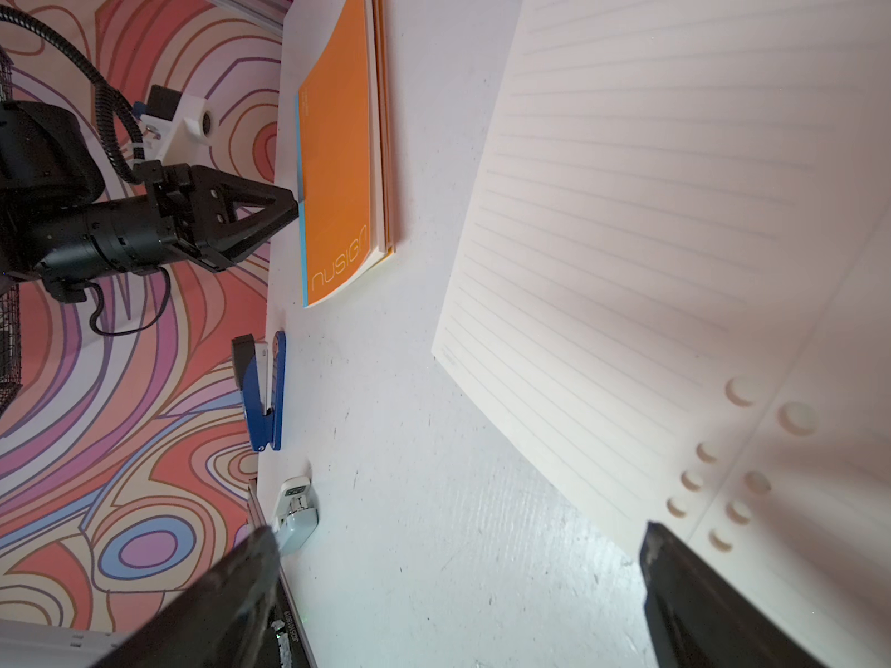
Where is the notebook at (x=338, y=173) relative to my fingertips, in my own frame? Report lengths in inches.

left: 4.3 inches, then up: 2.3 inches, then forward: 10.8 inches

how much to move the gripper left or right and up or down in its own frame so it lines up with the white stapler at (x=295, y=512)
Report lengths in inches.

left: 6.9 inches, then down: 9.2 inches

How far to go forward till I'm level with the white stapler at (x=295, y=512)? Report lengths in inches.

8.0 inches

